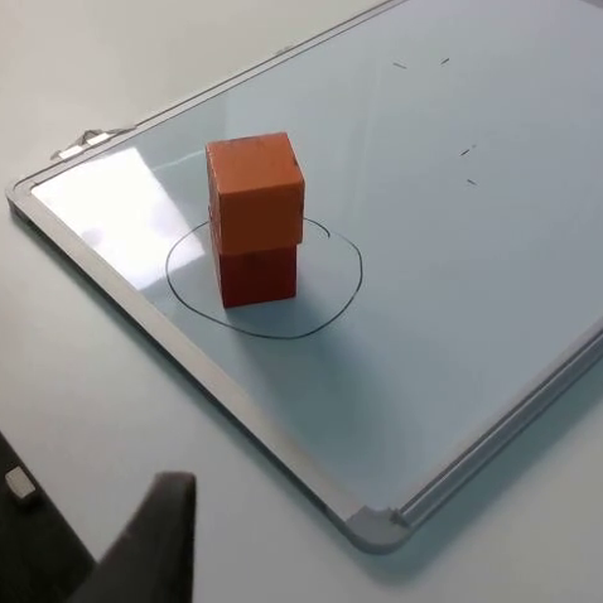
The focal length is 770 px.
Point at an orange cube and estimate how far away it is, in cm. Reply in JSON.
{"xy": [255, 187], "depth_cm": 43.9}
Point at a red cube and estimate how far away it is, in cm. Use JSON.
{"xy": [255, 270], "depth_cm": 49.2}
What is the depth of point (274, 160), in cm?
45.4
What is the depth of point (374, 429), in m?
0.45
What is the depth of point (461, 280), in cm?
52.9
